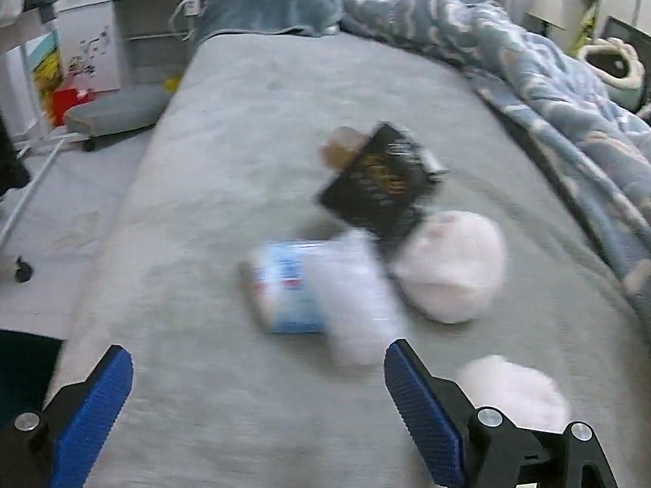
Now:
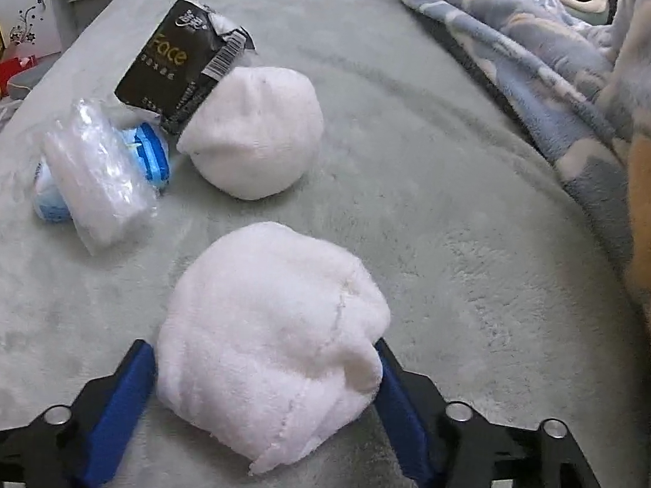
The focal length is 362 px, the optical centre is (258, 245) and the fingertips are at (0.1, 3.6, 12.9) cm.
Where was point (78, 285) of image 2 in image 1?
[333, 401]
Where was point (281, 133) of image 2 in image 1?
[491, 277]
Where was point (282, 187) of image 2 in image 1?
[478, 315]
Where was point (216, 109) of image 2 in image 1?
[442, 251]
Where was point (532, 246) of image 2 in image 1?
[610, 353]
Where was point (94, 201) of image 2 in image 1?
[369, 332]
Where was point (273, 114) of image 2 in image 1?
[486, 262]
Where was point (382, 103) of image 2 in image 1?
[507, 226]
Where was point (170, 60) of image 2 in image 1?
[387, 187]
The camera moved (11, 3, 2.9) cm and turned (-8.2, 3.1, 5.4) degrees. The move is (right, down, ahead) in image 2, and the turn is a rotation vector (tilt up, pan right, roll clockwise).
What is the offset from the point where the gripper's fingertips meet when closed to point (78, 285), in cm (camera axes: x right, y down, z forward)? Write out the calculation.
Same point in image 1: (333, 401)
Lens distortion: too large to triangulate
Depth ≈ 14.0 cm
Right of the camera ≈ -7.7 cm
Down from the camera ≈ 1.7 cm
From the fingertips = (right, down, depth) - fingertips = (-7.7, 1.7, 14.0) - (0.1, 3.6, 12.9) = (-7.8, -1.9, 1.1) cm
Would closing now pinch that exact spot? no
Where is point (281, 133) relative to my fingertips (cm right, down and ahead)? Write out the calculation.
Same point in image 1: (491, 277)
Lens distortion: too large to triangulate
Depth ≈ 15.1 cm
Right of the camera ≈ 1.0 cm
Down from the camera ≈ -4.9 cm
From the fingertips = (right, down, depth) - fingertips = (1.0, -4.9, 15.1) - (0.1, 3.6, 12.9) = (0.9, -8.5, 2.2) cm
Would closing now pinch that exact spot? no
